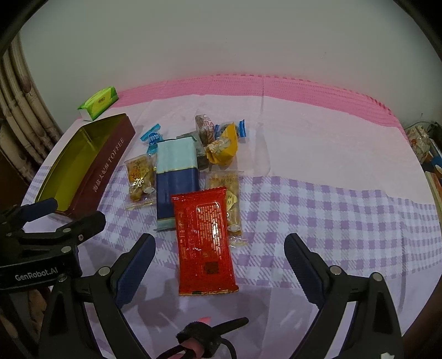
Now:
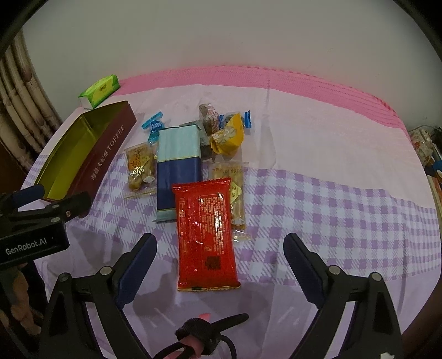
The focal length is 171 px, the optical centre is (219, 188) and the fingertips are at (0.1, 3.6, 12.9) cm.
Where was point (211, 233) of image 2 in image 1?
[209, 239]
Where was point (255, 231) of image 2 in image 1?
[251, 236]
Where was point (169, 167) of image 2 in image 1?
[168, 178]
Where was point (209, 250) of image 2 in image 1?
[207, 256]
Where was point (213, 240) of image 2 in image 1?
[211, 246]
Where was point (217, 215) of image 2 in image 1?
[214, 223]
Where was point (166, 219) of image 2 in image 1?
[166, 227]
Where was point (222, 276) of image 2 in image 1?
[221, 280]
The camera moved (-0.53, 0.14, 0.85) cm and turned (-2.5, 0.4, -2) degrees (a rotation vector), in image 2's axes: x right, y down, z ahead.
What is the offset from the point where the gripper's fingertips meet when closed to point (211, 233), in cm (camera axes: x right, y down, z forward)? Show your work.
In image 1: (209, 239)
Lens distortion: small
Corrected for the turn = (209, 239) rotated by (2.5, -0.4, 2) degrees = (206, 231)
Shift in x = 206 − 211 = -5 px, too small to triangulate
Estimated depth ≈ 13.9 cm
Right of the camera = (x − centre x) × depth ÷ focal length = (211 − 219) × 13.9 ÷ 171 = -0.7 cm
Down from the camera = (y − centre y) × depth ÷ focal length = (233 − 188) × 13.9 ÷ 171 = 3.7 cm
From the fingertips = (right, down, depth) − fingertips = (-0.7, 3.7, 13.9) − (0.1, 3.6, 12.9) = (-0.8, 0.1, 1.0) cm
Would closing now pinch that exact spot? maybe
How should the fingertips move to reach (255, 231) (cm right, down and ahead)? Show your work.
In image 1: (251, 236)
Lens distortion: small
Corrected for the turn = (251, 236) rotated by (2.5, -0.4, 2) degrees = (248, 229)
Shift in x = 248 − 255 = -7 px, too small to triangulate
Estimated depth ≈ 16.5 cm
Right of the camera ≈ 3.5 cm
Down from the camera ≈ 4.3 cm
From the fingertips = (right, down, depth) − fingertips = (3.5, 4.3, 16.5) − (0.1, 3.6, 12.9) = (3.4, 0.7, 3.6) cm
Would closing now pinch that exact spot? no
